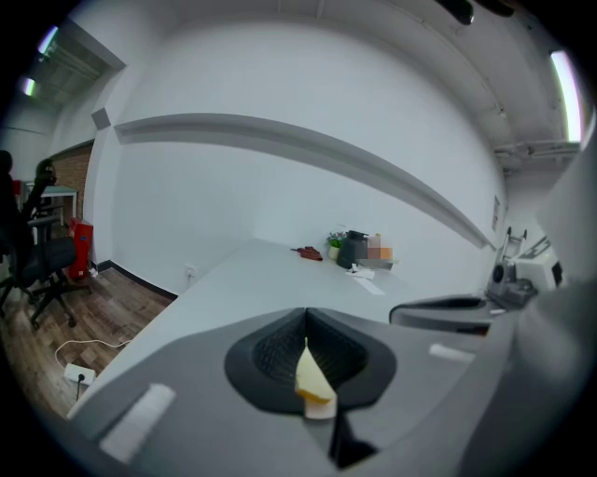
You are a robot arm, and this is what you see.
The depth gap between the spot at <281, 176> and the farther spot at <428, 239> is 0.221m.
From where the picture was taken, the spot at <181, 198> is about 0.779m away.
Of the spot at <420, 277> and the spot at <310, 218>, the one nearer the lens is the spot at <310, 218>.
The camera sees the spot at <178, 198> at a depth of 0.777m.
From the lens, the spot at <302, 165> is about 0.831m away.
